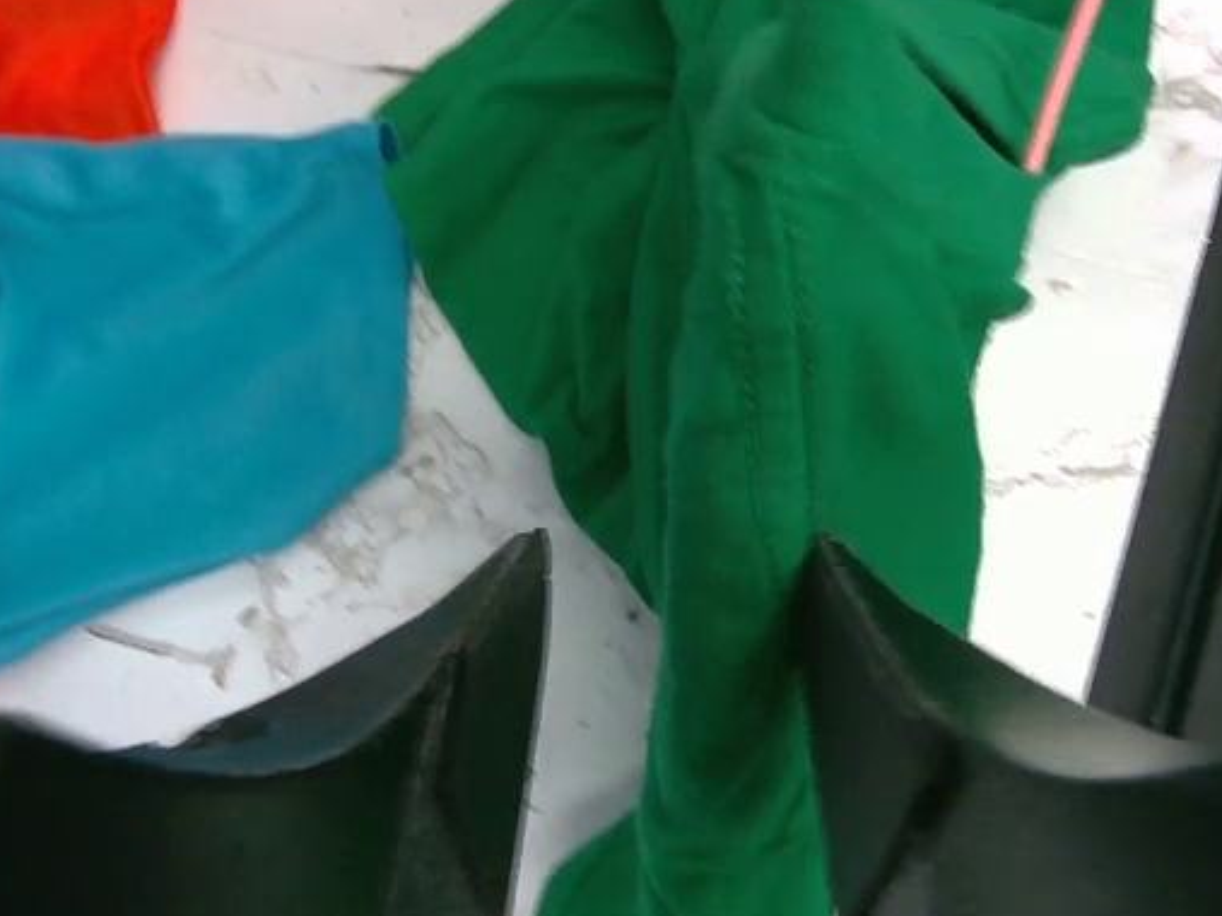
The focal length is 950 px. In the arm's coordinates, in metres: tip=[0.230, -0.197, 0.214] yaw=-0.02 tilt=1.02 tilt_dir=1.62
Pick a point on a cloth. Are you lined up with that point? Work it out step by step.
Cloth: pixel (150, 333)
Going straight down, the gripper lands at: (670, 553)
Offset right in the picture ≈ -0.227 m
Offset up in the picture ≈ 0.088 m
Picture right, in the arm's axes = (cos(yaw), sin(yaw)) = (cos(-0.02), sin(-0.02)) = (1.000, -0.020)
Picture up, in the arm's axes = (-sin(yaw), cos(yaw)) = (0.020, 1.000)
Move = offset right × picture right + offset up × picture up = -0.227 × (1.000, -0.020) + 0.088 × (0.020, 1.000) = (-0.225, 0.093) m
Target = tip + move = (0.230, -0.197) + (-0.225, 0.093) = (0.005, -0.104) m
Length of the move = √((-0.225)² + 0.093²) = 0.243 m
Lined up (within 0.02 m)? 0.243 ≥ 0.02, so no
